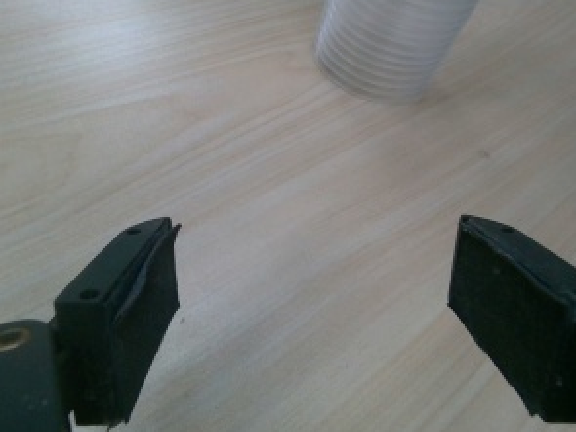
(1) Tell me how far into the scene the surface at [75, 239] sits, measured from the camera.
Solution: ~152 mm
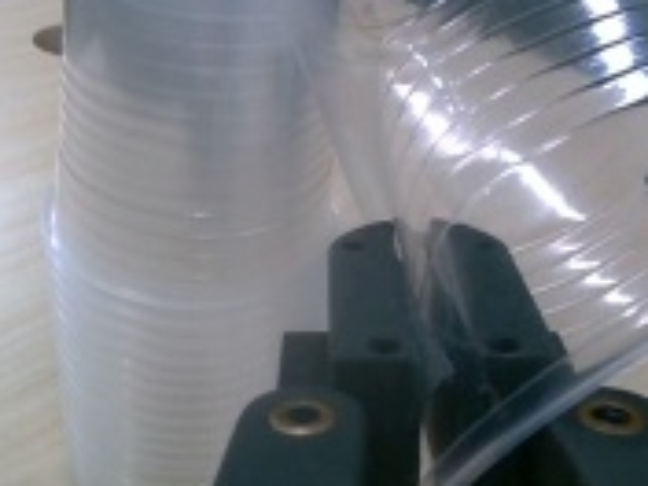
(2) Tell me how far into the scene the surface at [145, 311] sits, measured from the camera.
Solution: ~173 mm
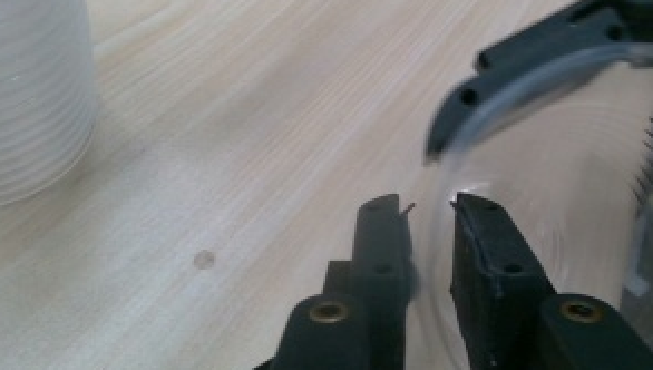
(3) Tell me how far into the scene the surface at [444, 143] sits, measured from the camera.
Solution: ~83 mm
